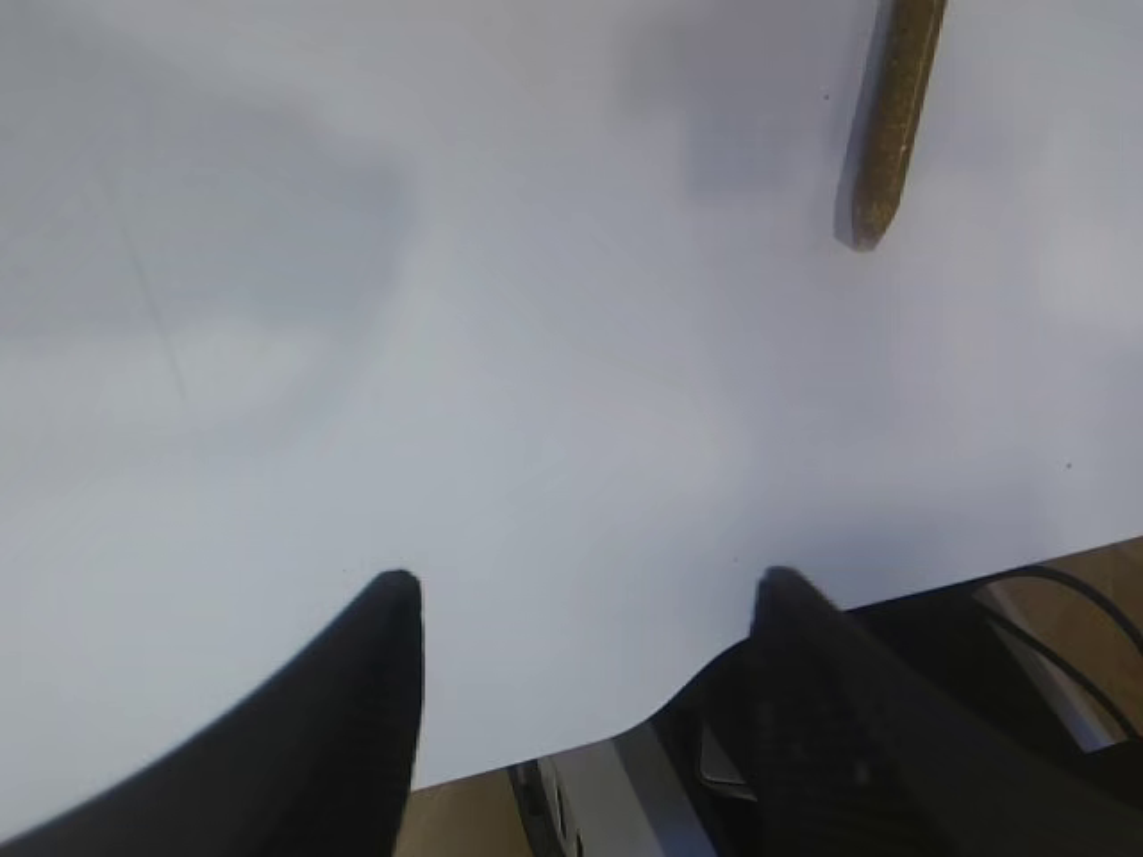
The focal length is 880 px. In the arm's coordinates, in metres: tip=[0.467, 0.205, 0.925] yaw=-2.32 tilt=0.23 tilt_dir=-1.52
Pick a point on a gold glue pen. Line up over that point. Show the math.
Gold glue pen: at (895, 116)
Where the gripper would land: (501, 399)
Error right in the picture ≈ 0.119 m
Error up in the picture ≈ 0.085 m
Picture right, in the arm's axes = (cos(yaw), sin(yaw)) = (cos(-2.32), sin(-2.32)) = (-0.681, -0.732)
Picture up, in the arm's axes = (-sin(yaw), cos(yaw)) = (0.732, -0.681)
Move = error right × picture right + error up × picture up = 0.119 × (-0.681, -0.732) + 0.085 × (0.732, -0.681) = (-0.019, -0.145) m
Goal = tip + move = (0.467, 0.205) + (-0.019, -0.145) = (0.448, 0.060) m
Distance to move = √((-0.019)² + (-0.145)²) = 0.146 m
Lined up to begin with (within 0.02 m)? 0.146 ≥ 0.02, so no
